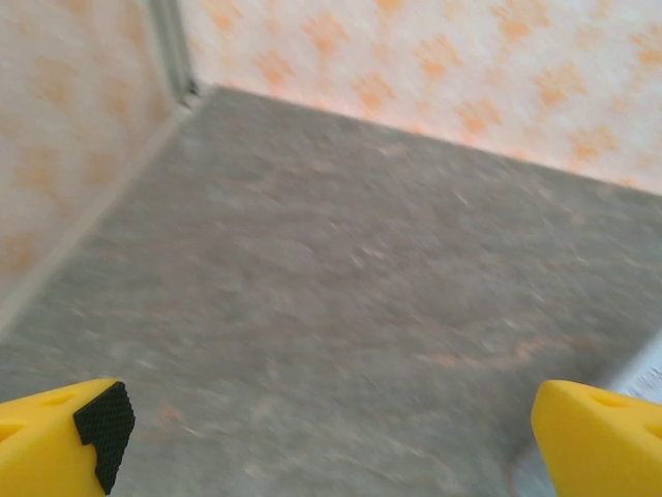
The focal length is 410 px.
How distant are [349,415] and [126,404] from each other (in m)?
0.269

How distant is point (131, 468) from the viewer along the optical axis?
303 mm

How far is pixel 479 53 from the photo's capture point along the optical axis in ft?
1.538

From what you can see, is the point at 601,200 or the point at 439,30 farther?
the point at 601,200

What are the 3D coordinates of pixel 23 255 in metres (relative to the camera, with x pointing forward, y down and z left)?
(0.437, 0.006, 0.328)

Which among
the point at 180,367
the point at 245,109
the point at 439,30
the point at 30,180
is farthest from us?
the point at 245,109

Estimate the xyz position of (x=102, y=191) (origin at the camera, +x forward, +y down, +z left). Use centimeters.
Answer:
(53.2, -7.7, 29.4)

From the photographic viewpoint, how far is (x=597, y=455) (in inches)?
2.89

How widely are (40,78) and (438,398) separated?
490 millimetres

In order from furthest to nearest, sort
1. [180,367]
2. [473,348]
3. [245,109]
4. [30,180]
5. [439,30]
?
[245,109] → [439,30] → [30,180] → [473,348] → [180,367]

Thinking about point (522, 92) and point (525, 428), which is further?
point (522, 92)

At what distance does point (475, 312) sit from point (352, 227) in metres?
0.155

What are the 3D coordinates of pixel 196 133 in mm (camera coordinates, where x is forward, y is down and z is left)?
(531, -152, 170)

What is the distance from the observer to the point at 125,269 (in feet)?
1.324

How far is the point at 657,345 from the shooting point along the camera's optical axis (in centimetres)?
30.5

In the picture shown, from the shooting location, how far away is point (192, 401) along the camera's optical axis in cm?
33.4

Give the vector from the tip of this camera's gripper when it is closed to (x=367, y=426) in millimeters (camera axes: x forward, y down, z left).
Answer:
(237, 109, -33)

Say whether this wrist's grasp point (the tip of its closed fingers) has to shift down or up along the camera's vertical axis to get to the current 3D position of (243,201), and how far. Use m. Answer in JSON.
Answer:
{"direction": "up", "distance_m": 0.090}

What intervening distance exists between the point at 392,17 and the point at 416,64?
0.206 feet

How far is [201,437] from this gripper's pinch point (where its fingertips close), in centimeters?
27.0

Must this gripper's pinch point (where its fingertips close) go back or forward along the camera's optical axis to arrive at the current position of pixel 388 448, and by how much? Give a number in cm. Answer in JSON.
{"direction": "forward", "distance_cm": 22.7}

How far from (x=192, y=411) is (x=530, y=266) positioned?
36.2 cm

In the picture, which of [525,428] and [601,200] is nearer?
[525,428]

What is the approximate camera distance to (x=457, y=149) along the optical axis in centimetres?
54.2

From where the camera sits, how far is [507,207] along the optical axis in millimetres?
484

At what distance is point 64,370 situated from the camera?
1.123 feet

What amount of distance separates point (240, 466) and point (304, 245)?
0.704ft
